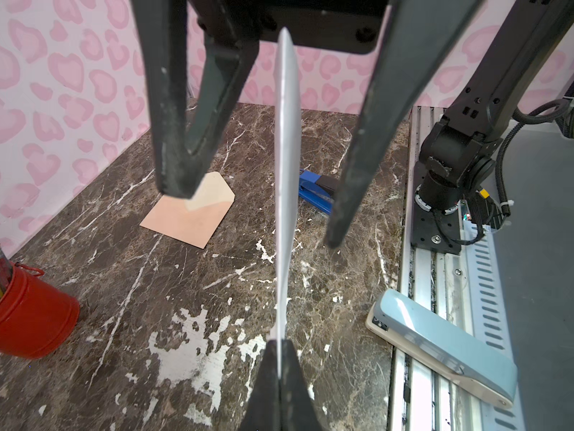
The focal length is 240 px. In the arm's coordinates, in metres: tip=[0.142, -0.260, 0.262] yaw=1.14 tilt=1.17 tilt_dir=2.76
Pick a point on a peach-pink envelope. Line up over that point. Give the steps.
Peach-pink envelope: at (189, 213)
Spot straight below the gripper: (300, 409)
Offset right in the image ≈ -0.205 m
Offset up in the image ≈ 0.302 m
Image right, in the arm's axes = (cos(yaw), sin(yaw)) = (cos(1.14), sin(1.14)) = (0.418, 0.909)
Image up, in the arm's axes = (-sin(yaw), cos(yaw)) = (-0.909, 0.418)
Move = offset right × image right + offset up × image up = -0.205 × (0.418, 0.909) + 0.302 × (-0.909, 0.418) = (-0.360, -0.060) m
Target = tip + move = (0.142, -0.260) + (-0.360, -0.060) = (-0.218, -0.320) m
Distance to move = √((-0.360)² + (-0.060)²) = 0.365 m
Lined up before moving (within 0.02 m)? 0.365 ≥ 0.02, so no
